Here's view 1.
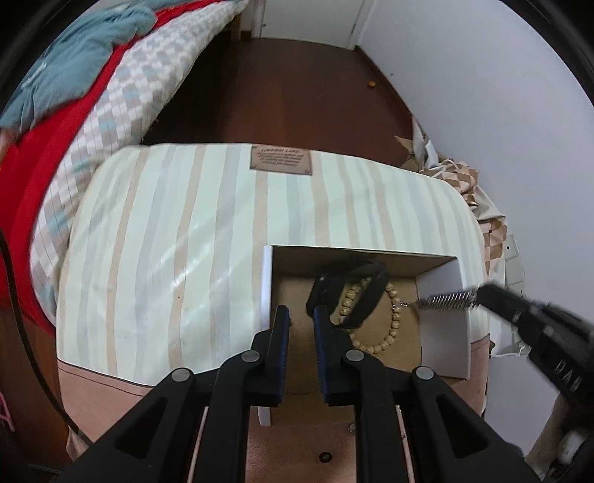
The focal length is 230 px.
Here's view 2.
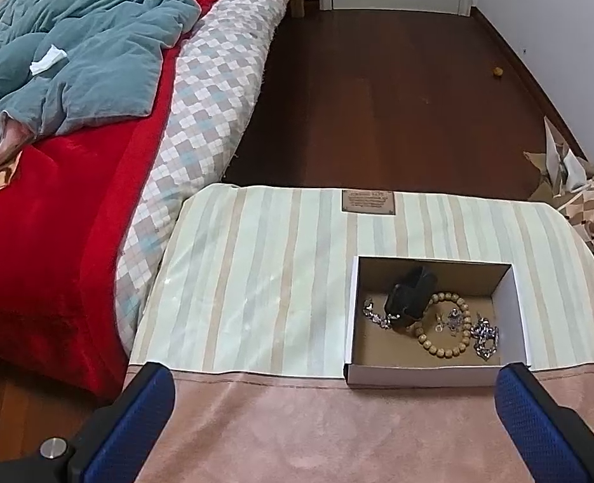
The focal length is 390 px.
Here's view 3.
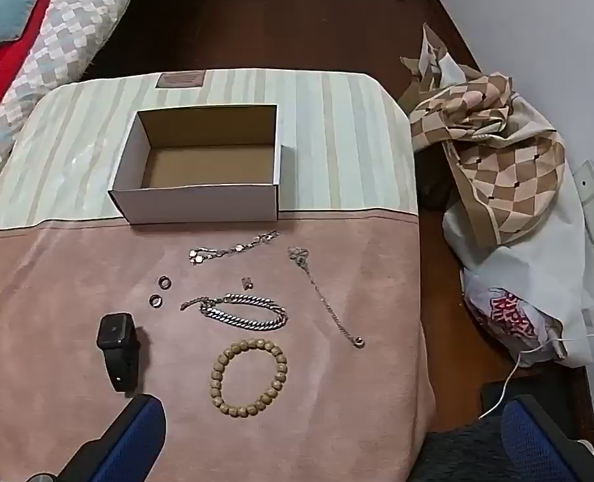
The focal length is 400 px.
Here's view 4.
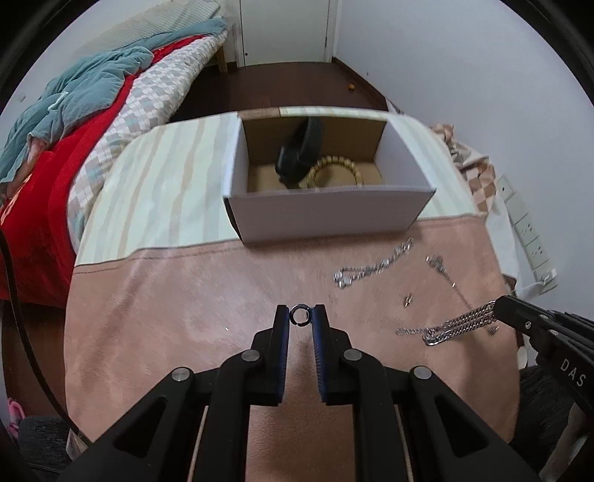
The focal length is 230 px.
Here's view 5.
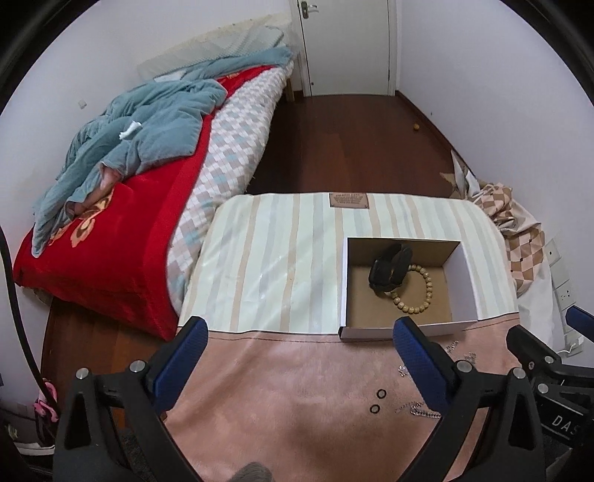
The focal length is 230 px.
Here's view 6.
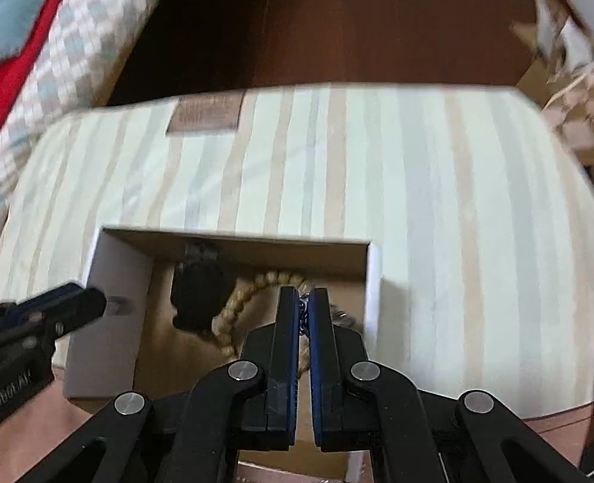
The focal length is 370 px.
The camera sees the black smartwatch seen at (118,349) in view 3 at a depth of 0.339m.
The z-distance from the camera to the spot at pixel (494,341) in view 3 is 0.832m.
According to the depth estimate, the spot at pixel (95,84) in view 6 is 0.452m from the camera.
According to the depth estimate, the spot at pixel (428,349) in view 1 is 0.204m from the camera.
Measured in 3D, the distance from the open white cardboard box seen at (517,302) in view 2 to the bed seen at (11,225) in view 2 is 0.715m.
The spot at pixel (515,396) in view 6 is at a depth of 0.192m.
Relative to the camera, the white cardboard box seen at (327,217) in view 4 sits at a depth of 0.195m.
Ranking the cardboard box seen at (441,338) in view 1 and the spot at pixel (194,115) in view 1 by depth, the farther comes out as the spot at pixel (194,115) in view 1.
